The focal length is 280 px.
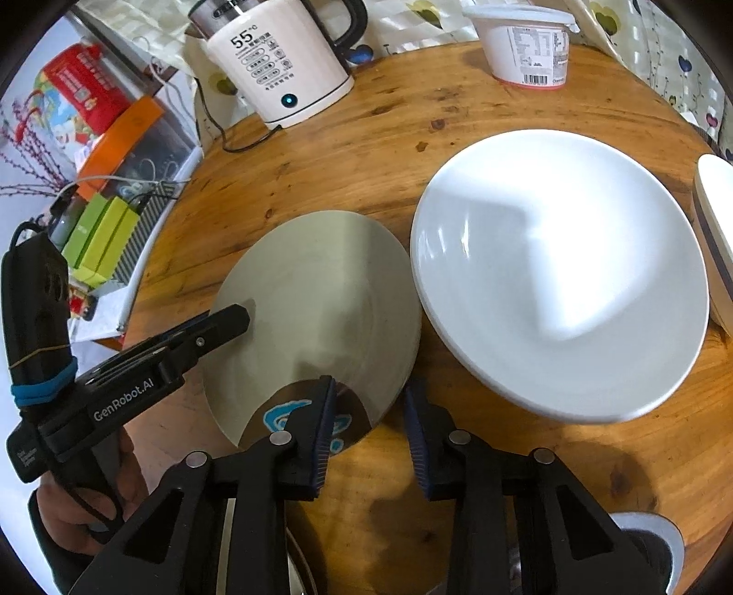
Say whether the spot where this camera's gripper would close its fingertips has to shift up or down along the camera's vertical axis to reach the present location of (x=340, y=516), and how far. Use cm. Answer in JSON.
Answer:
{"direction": "down", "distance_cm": 7.0}

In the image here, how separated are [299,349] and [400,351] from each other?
0.201ft

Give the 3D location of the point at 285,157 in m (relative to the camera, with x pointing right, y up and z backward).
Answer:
(-0.089, 0.168, -0.268)

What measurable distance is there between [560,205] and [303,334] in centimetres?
14.4

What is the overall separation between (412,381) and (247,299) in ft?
0.407

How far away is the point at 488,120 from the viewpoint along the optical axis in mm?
180

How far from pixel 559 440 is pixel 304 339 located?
0.459 feet

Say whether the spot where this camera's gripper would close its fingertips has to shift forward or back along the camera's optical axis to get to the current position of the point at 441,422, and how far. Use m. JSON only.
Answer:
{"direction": "back", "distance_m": 0.043}

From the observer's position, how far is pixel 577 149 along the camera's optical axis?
76mm

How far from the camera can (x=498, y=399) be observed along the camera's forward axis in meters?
0.112

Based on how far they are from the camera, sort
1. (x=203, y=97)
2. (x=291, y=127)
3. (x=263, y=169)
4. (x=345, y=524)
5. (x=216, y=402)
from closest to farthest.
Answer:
(x=345, y=524)
(x=216, y=402)
(x=263, y=169)
(x=291, y=127)
(x=203, y=97)

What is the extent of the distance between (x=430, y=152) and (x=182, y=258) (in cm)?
28.8

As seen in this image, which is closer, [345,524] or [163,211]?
[345,524]

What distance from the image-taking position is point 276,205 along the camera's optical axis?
0.762 feet

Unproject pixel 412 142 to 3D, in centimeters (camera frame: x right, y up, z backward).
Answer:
(3.8, 13.8, -19.9)

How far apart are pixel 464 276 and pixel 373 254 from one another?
2.72 inches

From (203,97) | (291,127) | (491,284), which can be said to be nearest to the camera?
(491,284)

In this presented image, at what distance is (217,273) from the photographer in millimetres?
232

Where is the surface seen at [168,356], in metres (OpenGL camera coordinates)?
(-0.089, -0.021, -0.103)

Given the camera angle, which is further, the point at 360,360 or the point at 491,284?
the point at 360,360

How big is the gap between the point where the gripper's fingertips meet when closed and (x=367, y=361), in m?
0.013

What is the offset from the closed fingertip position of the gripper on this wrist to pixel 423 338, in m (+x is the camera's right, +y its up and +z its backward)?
(0.028, 0.023, -0.008)

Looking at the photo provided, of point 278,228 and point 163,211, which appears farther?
point 163,211

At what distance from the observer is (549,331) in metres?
0.099

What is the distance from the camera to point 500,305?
93 millimetres

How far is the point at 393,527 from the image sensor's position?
4.15 inches

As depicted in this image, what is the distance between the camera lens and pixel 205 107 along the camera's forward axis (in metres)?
0.342
